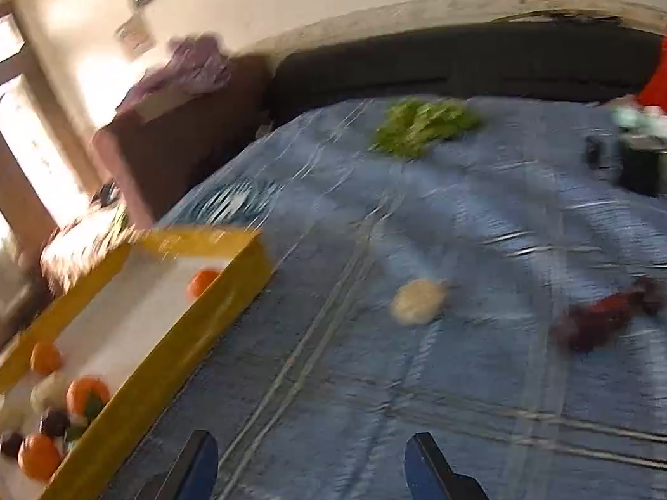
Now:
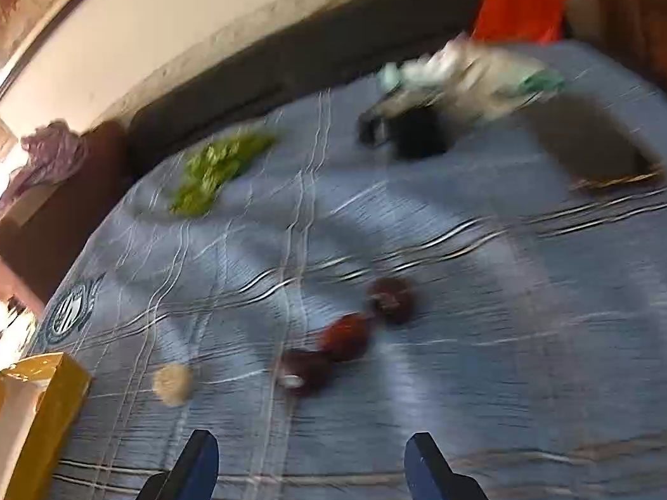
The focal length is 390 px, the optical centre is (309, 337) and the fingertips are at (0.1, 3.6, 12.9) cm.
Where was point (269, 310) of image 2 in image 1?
[525, 267]
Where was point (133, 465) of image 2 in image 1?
[353, 371]
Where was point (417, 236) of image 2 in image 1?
[651, 256]
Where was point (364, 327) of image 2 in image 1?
[630, 310]
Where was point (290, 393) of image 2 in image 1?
[565, 344]
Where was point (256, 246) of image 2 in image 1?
[503, 207]
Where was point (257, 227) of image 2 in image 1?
[499, 191]
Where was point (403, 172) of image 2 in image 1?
[633, 199]
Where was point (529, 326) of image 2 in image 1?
out of view
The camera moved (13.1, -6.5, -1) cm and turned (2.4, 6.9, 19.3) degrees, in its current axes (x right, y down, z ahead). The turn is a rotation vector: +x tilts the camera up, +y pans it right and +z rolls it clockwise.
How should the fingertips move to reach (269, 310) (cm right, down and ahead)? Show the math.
In image 1: (525, 267)
Lens distortion: too large to triangulate
Estimated depth ≈ 27.4 cm
Right of the camera = (x - centre x) * depth / focal length = (269 - 309) * 27.4 / 390 = -2.8 cm
Down from the camera = (y - centre y) * depth / focal length = (310 - 337) * 27.4 / 390 = -1.9 cm
Offset = (right, down, depth) - fingertips = (-2.8, -1.9, 27.4) - (0.1, 3.6, 12.9) = (-2.9, -5.5, 14.5) cm
Between the fingers? no
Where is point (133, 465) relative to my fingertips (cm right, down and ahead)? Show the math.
In image 1: (353, 371)
Lens distortion: too large to triangulate
Estimated depth ≈ 25.0 cm
Right of the camera ≈ -12.7 cm
Down from the camera ≈ 9.2 cm
Offset = (right, down, depth) - fingertips = (-12.7, 9.2, 25.0) - (0.1, 3.6, 12.9) = (-12.8, 5.6, 12.1) cm
Between the fingers? no
